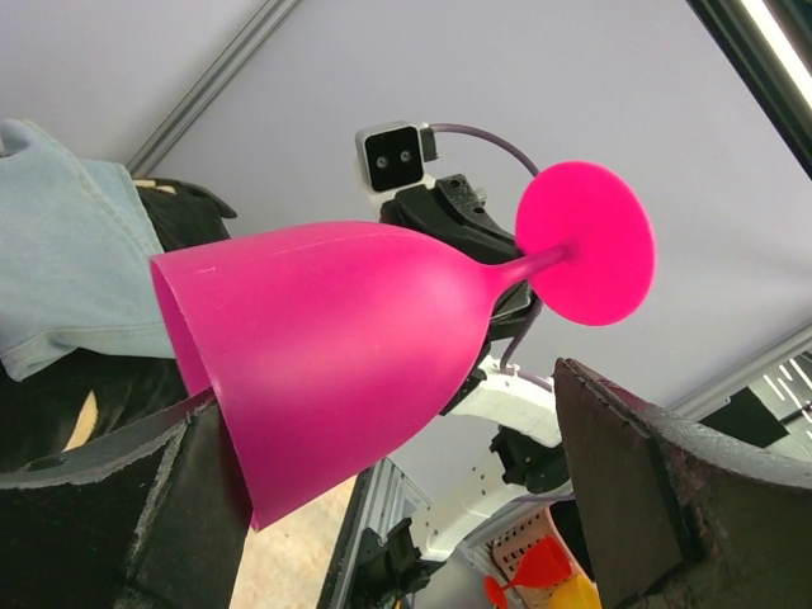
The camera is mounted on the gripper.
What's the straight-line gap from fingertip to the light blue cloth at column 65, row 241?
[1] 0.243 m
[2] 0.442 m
2
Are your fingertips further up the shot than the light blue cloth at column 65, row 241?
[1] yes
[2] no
2
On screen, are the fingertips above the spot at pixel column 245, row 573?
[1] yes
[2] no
1
